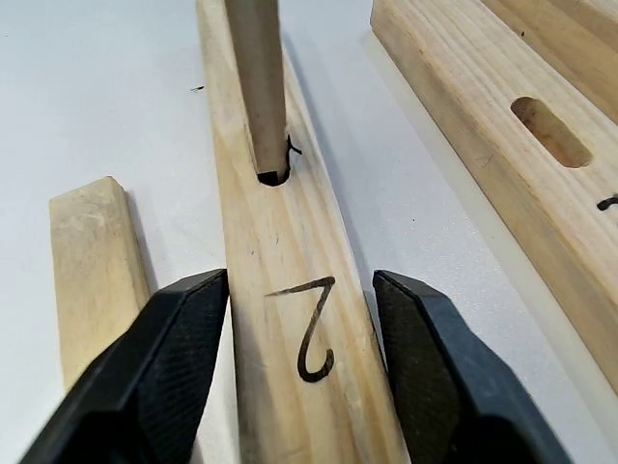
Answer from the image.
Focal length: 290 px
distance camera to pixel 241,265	9.4 cm
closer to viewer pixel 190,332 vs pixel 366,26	pixel 190,332
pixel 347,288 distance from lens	9.4 cm
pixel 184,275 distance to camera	11.9 cm
